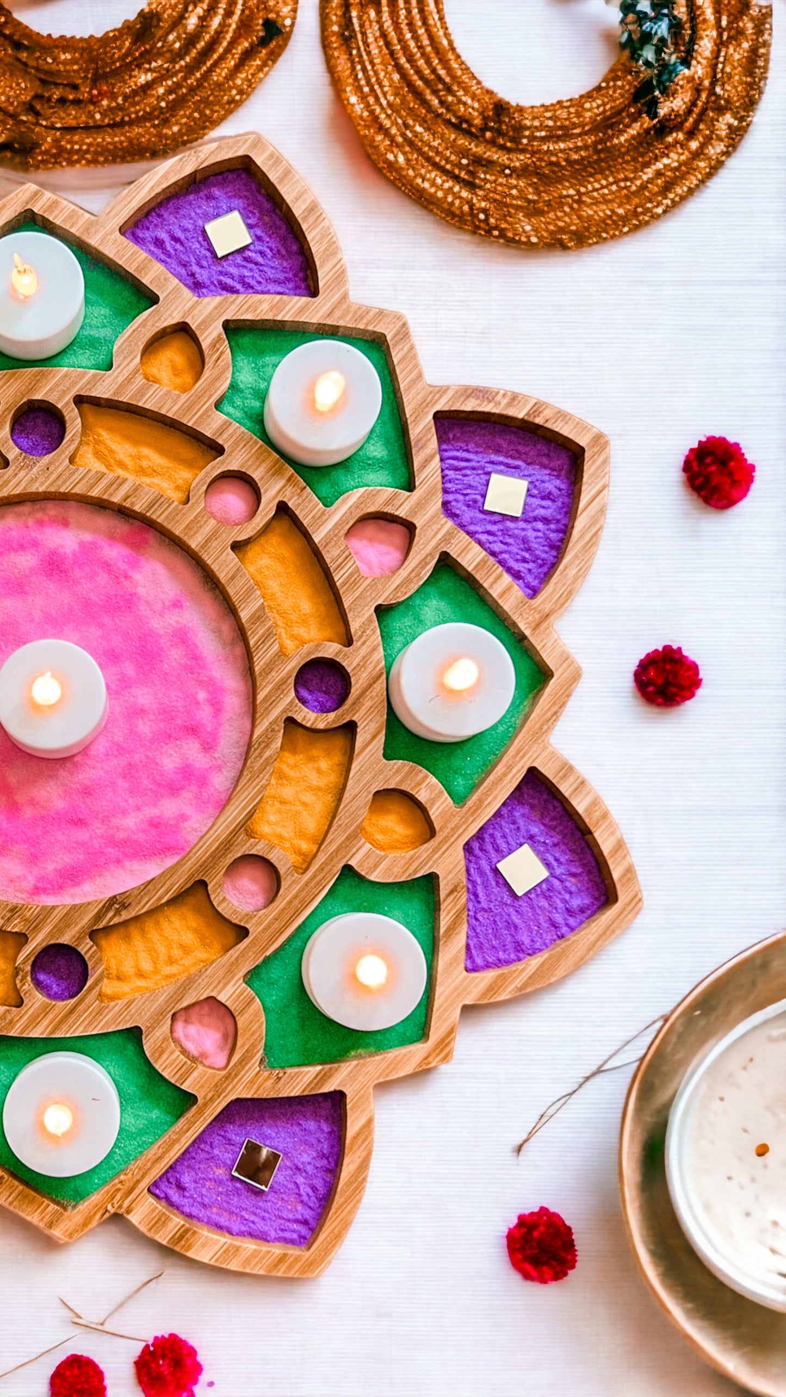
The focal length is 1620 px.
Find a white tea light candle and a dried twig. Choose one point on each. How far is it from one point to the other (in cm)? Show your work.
White tea light candle: at (452, 682), depth ~ 47.6 cm
Dried twig: at (589, 1077), depth ~ 50.1 cm
Gap in the image plane ~ 13.0 cm
Depth gap = 50.1 - 47.6 = 2.5 cm
Distance = sqrt(gap in the image plane**2 + depth gap**2) = sqrt(13.0**2 + 2.5**2) = 13.2 cm
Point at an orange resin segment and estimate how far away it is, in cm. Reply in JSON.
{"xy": [164, 944], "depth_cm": 48.2}
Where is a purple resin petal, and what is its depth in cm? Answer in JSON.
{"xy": [544, 901], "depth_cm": 49.6}
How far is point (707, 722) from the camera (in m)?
0.515
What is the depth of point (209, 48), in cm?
50.4
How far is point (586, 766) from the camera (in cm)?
50.8
